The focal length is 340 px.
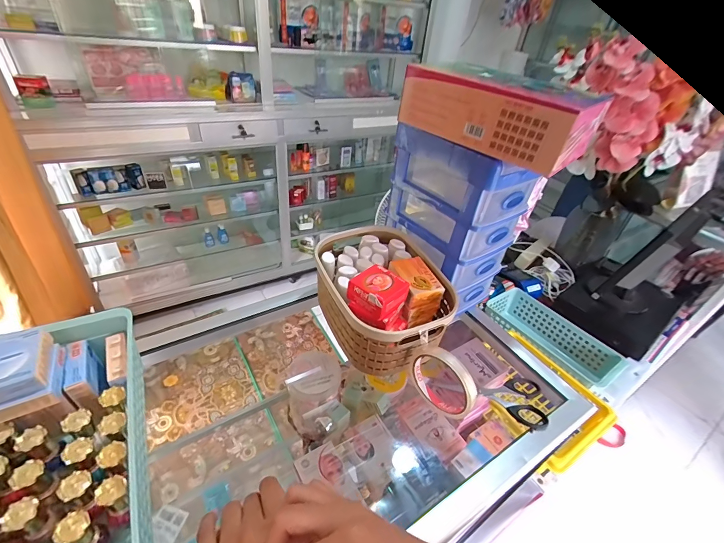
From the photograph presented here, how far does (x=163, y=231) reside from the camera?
162.4 cm

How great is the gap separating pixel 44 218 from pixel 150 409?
2.697ft

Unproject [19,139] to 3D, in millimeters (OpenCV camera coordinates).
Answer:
(-1125, -434, 1125)

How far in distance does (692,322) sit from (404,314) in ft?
3.217

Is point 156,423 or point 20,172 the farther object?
point 156,423

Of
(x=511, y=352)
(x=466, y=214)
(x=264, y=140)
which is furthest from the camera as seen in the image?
(x=264, y=140)

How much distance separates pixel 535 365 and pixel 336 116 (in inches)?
60.27

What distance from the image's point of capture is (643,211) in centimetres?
99.0

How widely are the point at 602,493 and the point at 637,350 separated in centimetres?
90.9

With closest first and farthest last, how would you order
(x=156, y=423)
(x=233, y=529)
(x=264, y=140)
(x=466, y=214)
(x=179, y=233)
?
(x=233, y=529) → (x=466, y=214) → (x=156, y=423) → (x=264, y=140) → (x=179, y=233)

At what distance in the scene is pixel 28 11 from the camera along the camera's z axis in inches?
48.01

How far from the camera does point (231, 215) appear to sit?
1.800 meters

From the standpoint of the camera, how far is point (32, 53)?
131.8 centimetres

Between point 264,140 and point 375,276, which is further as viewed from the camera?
point 264,140

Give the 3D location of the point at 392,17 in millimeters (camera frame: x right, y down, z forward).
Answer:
(168, -1391, 1878)

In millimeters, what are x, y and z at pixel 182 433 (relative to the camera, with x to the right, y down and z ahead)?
(-706, 637, 1349)

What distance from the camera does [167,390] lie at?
1471mm

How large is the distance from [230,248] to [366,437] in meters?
1.724

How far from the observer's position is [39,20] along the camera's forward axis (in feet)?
4.124

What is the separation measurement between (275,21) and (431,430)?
189.5cm

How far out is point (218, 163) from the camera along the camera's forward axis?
161.2 centimetres

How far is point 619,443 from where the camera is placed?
146.3 cm
